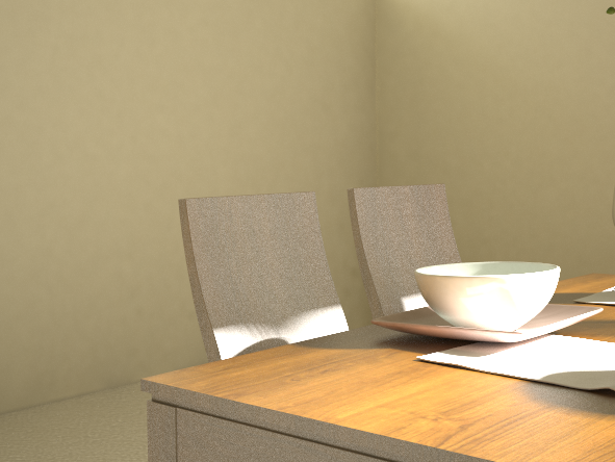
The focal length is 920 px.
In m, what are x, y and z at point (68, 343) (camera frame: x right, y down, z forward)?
(-1.09, 0.51, 4.24)

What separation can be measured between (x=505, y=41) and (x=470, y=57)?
0.24 m

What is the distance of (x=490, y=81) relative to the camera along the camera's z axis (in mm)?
5341

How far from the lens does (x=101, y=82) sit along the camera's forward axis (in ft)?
14.1

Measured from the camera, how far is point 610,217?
4928 millimetres

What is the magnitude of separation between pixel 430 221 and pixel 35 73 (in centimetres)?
247

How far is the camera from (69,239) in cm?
421

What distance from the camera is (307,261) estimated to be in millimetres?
1758

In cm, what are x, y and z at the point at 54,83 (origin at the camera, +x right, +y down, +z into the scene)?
(-113, -66, 411)

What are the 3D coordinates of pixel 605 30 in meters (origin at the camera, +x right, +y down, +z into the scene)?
(1.58, -1.07, 4.87)

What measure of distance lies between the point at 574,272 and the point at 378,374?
407 cm

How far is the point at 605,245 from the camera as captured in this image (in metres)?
4.96

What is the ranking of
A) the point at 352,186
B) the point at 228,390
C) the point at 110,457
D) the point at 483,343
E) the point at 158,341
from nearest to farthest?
the point at 228,390, the point at 483,343, the point at 110,457, the point at 158,341, the point at 352,186

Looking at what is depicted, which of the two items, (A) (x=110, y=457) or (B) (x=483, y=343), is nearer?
(B) (x=483, y=343)

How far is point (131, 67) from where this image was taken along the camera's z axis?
174 inches

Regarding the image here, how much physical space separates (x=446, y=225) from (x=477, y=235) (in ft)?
10.9

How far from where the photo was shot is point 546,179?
515cm

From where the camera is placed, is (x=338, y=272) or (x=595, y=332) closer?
(x=595, y=332)

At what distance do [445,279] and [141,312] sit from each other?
330 centimetres

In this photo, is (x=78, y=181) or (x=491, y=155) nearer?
(x=78, y=181)

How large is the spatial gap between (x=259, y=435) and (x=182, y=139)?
370 centimetres

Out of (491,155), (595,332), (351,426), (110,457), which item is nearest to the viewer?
(351,426)

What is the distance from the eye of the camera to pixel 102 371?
4.39m
